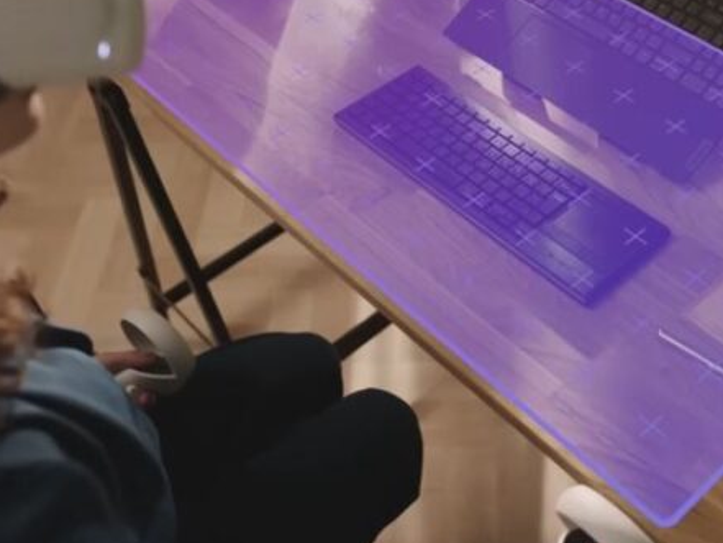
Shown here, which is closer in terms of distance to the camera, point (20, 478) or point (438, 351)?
point (20, 478)

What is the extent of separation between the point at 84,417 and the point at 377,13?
0.68 metres

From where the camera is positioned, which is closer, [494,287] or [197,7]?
[494,287]

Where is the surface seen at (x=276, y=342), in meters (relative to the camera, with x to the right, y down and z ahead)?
(-0.10, 0.08, 1.21)

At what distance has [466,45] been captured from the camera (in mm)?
1177

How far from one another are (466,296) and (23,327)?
40 centimetres

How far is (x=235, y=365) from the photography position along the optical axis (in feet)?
3.83

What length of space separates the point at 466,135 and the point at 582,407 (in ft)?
1.14

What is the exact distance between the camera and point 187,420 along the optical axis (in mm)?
1133

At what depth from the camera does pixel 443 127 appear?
108 centimetres

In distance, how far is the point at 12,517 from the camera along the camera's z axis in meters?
0.65

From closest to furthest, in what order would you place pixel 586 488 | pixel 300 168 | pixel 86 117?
pixel 586 488 → pixel 300 168 → pixel 86 117

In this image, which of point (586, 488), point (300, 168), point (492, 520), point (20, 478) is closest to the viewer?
point (20, 478)

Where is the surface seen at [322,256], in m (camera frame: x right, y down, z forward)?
(-0.04, -0.02, 1.00)

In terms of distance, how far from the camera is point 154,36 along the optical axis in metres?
1.22

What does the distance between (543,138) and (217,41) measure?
43 cm

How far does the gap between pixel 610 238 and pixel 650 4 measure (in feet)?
1.26

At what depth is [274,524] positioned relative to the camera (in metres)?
1.01

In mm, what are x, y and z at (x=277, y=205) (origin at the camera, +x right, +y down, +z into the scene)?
(-86, -70, 1033)

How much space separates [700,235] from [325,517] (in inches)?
19.0

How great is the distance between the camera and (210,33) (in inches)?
48.2

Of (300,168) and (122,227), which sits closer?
(300,168)

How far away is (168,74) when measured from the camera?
3.86ft
